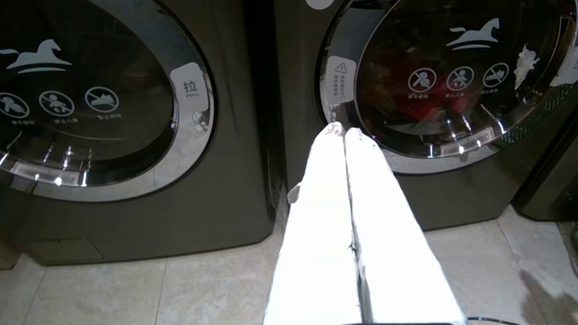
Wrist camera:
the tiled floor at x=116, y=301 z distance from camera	101.9 centimetres
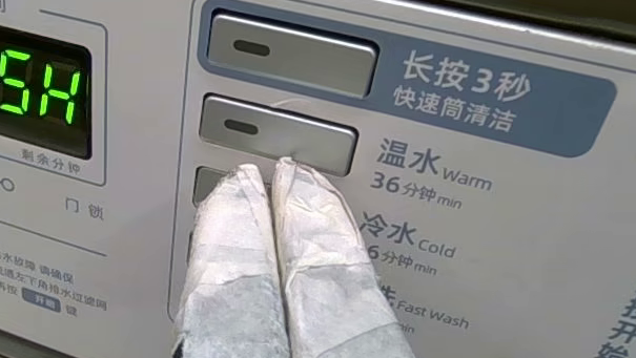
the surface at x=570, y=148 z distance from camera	12.3 centimetres
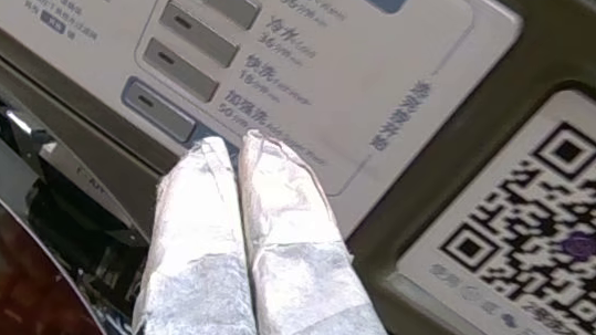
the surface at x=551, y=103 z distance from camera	20.8 centimetres
